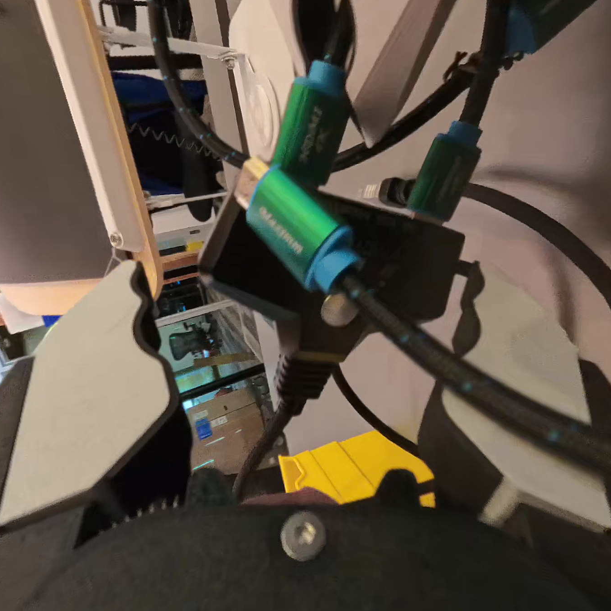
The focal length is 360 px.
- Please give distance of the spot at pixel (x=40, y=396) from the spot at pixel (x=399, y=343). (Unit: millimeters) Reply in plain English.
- Straight-line distance, the spot at pixel (x=40, y=396) to the spot at pixel (x=399, y=343): 73mm.
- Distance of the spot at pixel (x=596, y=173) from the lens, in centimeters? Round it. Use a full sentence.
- The range from the camera to the spot at pixel (x=596, y=173) is 13cm.
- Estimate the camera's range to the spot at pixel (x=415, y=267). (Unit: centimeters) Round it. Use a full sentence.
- The estimated depth of the spot at pixel (x=415, y=267) from the camera is 11cm.
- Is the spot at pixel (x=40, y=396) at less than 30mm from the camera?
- No.
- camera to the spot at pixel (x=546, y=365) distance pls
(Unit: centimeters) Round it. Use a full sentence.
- Seen from the camera, the spot at pixel (x=546, y=365) lies at a depth of 8cm.
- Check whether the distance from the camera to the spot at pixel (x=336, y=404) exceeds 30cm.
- Yes.
